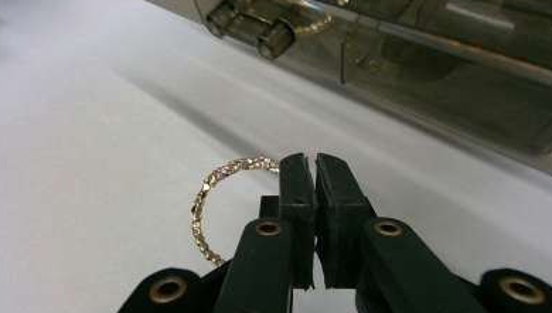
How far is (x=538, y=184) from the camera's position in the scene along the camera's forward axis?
0.146 metres

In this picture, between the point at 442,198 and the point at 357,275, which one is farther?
the point at 442,198

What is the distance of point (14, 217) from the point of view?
0.181 m

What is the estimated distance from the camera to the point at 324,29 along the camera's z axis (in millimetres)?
92

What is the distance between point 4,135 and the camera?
0.221 meters

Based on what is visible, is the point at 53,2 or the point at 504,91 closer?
the point at 504,91

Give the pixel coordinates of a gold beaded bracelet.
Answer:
(208, 201)

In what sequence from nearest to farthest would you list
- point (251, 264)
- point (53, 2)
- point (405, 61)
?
point (251, 264) < point (405, 61) < point (53, 2)

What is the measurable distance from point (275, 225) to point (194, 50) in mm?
205

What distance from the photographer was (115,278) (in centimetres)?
15.3

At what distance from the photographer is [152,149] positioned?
19.4 cm

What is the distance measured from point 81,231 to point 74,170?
4.5 cm

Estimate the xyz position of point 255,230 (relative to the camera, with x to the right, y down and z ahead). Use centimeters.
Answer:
(-0.5, 1.7, 7.1)

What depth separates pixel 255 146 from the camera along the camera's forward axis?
183 mm

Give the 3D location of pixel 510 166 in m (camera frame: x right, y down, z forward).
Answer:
(0.120, 0.005, 0.153)

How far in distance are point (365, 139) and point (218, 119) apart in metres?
0.092

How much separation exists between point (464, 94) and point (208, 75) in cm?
17.9

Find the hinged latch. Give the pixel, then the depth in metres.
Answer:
[258,24], 0.106 metres

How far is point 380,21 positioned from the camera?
7.7 centimetres
